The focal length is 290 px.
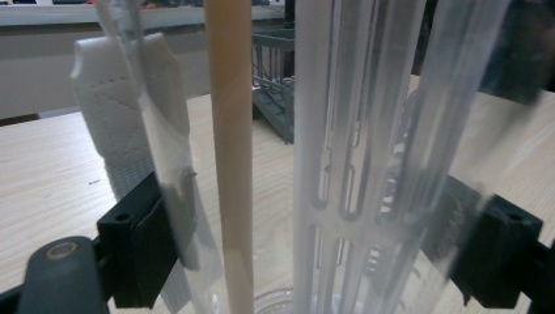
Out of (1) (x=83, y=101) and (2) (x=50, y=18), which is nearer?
(1) (x=83, y=101)

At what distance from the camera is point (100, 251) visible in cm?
6.4

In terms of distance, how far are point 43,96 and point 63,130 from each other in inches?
49.16

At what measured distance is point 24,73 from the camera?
119.3cm

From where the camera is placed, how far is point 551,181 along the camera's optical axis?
251 millimetres

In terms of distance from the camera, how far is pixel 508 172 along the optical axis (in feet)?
0.861

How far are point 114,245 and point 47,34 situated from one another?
5.043ft

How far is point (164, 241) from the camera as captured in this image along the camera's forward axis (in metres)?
0.077

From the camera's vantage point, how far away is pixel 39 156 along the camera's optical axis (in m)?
0.281

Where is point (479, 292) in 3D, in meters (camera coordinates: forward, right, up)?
(0.070, 0.050, -0.034)

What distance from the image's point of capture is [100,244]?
6.4cm

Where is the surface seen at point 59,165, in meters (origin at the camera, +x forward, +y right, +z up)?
(0.267, -0.207, -0.008)

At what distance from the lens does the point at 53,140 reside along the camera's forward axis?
1.020 ft

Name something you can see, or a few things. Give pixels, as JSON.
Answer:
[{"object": "transparent wall", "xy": [367, 162]}, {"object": "tan stick", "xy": [232, 157]}]

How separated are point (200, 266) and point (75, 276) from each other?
0.036 m

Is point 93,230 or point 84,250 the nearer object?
point 84,250

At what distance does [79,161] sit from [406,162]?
304 millimetres

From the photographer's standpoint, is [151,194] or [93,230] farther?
[93,230]
